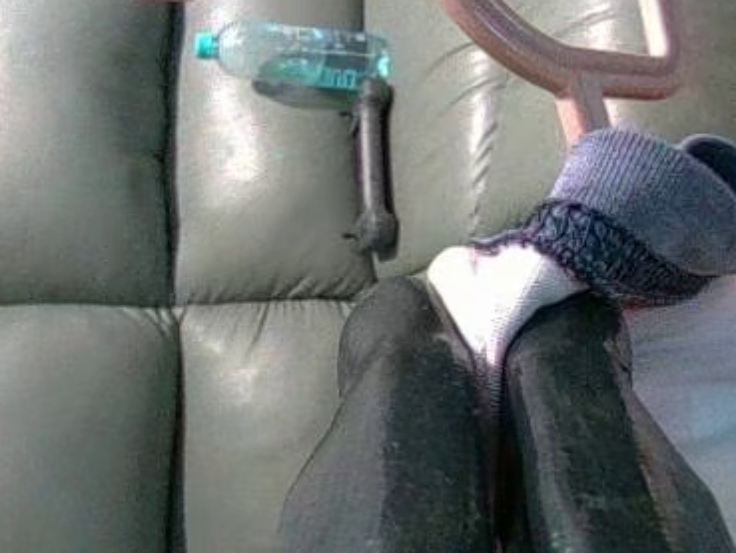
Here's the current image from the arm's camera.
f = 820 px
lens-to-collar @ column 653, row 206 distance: 81 mm
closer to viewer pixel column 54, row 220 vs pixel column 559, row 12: pixel column 559, row 12
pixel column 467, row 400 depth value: 71 mm
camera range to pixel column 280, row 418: 949 mm
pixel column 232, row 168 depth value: 1023 mm
